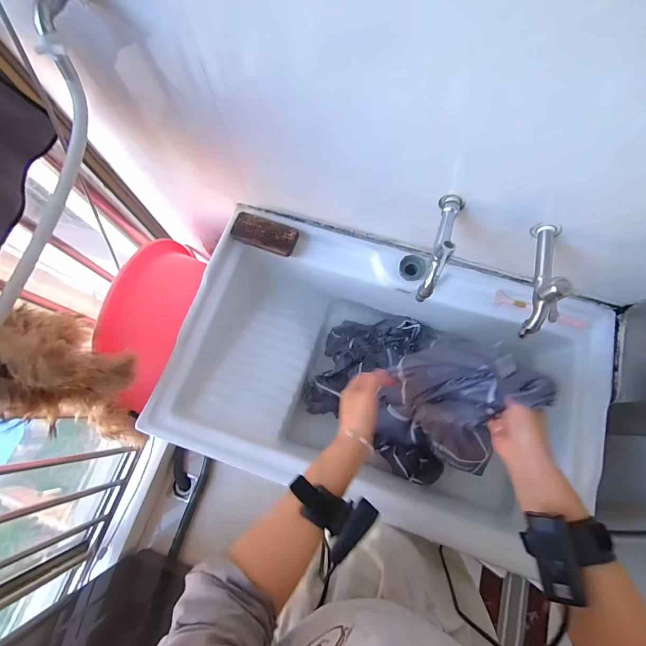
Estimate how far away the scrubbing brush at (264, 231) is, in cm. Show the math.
Edges: (233, 223), (295, 244)
True size parallel to the image plane ~ 14.0 cm
Size in pixels = sqrt((295 - 233)**2 + (244 - 223)**2) = 65 px
Focal length ~ 310 px
Depth = focal length * true size / size in pixels = 310 * 14.0 / 65 = 66.8 cm
